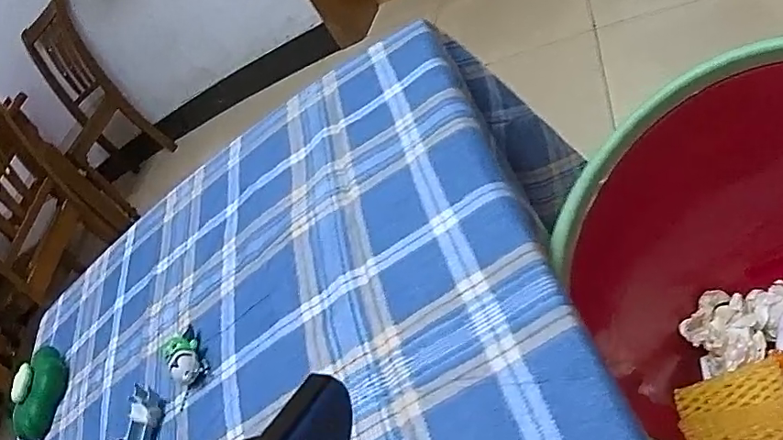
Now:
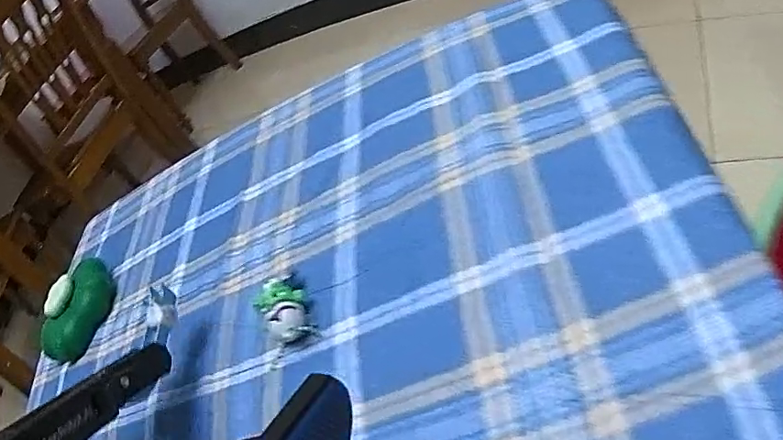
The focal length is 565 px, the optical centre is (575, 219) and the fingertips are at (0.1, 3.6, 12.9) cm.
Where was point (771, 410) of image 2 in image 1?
[534, 383]
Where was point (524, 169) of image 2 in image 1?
[353, 206]
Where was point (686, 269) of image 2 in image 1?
[468, 270]
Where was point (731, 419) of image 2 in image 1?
[502, 395]
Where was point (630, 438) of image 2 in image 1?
[423, 422]
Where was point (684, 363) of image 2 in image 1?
[464, 352]
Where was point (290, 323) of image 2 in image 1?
[185, 367]
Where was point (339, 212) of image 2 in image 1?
[223, 270]
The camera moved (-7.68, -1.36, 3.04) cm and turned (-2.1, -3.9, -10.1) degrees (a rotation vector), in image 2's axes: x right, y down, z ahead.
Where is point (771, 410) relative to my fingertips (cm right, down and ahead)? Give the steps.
Same point in image 1: (534, 383)
Lens distortion: too large to triangulate
Depth ≈ 17.5 cm
Right of the camera ≈ 6.6 cm
Down from the camera ≈ 6.4 cm
Offset = (right, down, depth) − fingertips = (6.6, 6.4, 17.5) − (0.1, 3.6, 12.9) = (6.5, 2.8, 4.6) cm
Would the fingertips close on that exact spot? no
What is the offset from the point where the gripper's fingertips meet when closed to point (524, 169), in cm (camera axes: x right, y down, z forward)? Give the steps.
Same point in image 1: (353, 206)
Lens distortion: too large to triangulate
Depth ≈ 28.4 cm
Right of the camera = (x − centre x) × depth ÷ focal length = (524 − 575) × 28.4 ÷ 565 = -2.6 cm
Down from the camera = (y − centre y) × depth ÷ focal length = (169 − 219) × 28.4 ÷ 565 = -2.5 cm
Offset = (right, down, depth) − fingertips = (-2.6, -2.5, 28.4) − (0.1, 3.6, 12.9) = (-2.7, -6.1, 15.5) cm
Would the fingertips close on that exact spot? no
